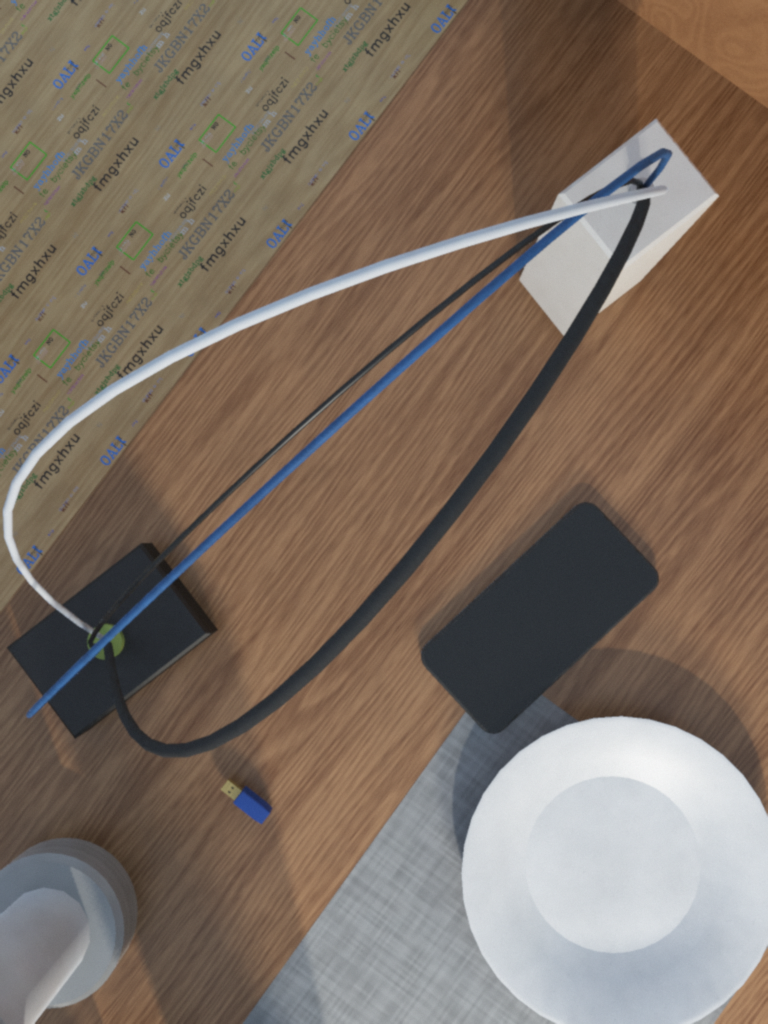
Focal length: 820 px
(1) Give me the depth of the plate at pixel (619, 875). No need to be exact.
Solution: 55cm.
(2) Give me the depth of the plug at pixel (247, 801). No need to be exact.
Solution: 55cm.
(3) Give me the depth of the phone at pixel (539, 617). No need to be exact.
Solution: 55cm.
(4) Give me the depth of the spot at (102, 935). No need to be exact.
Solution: 52cm.
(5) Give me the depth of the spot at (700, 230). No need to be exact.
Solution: 56cm.
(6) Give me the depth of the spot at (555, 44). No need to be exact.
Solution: 57cm.
